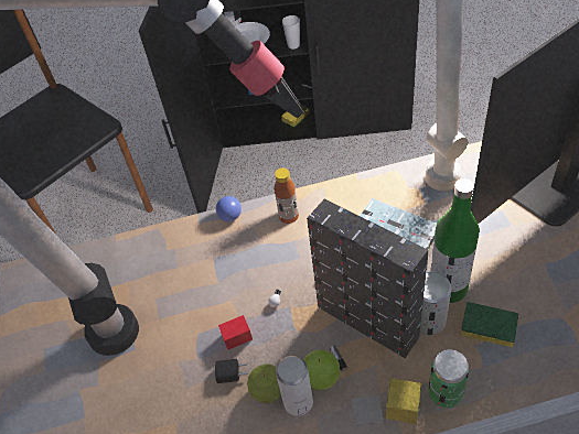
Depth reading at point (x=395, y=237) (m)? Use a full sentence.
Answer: Judging by eye, point (x=395, y=237) is 1.04 m from the camera.
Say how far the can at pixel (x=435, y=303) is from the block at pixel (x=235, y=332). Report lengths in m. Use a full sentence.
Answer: A straight line from the can at pixel (x=435, y=303) to the block at pixel (x=235, y=332) would be 0.38 m long.
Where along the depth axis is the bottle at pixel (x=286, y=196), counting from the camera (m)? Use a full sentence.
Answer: Along the camera's viewing axis, the bottle at pixel (x=286, y=196) is 1.38 m out.
